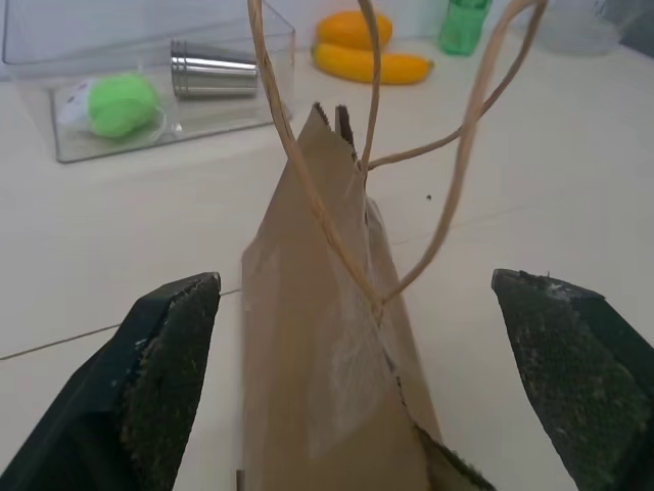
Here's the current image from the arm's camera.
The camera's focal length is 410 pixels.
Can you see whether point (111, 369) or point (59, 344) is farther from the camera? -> point (59, 344)
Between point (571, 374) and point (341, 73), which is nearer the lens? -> point (571, 374)
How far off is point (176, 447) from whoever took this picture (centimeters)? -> 7.3 centimeters
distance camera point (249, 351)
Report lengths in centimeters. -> 25.0 centimeters
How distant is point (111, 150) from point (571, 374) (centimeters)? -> 43.3 centimeters
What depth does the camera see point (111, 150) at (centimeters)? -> 39.9 centimeters
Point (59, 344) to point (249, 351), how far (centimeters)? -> 12.4 centimeters
